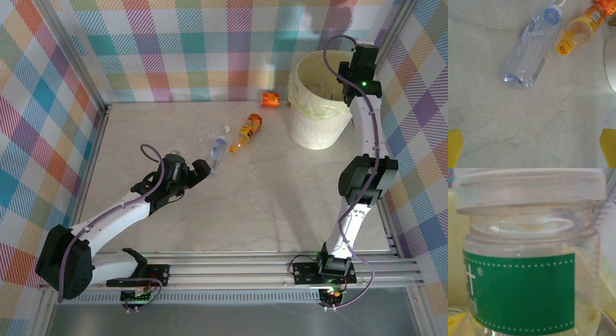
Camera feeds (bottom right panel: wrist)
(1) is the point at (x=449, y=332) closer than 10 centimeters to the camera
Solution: yep
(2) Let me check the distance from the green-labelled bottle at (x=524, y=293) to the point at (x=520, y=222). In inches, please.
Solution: 0.9 inches
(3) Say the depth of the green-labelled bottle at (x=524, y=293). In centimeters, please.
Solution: 6.2 centimeters
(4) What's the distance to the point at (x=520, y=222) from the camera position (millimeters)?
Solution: 64 millimeters
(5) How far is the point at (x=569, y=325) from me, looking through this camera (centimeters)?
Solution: 6.7 centimeters
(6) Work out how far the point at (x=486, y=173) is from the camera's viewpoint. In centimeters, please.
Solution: 6.3 centimeters
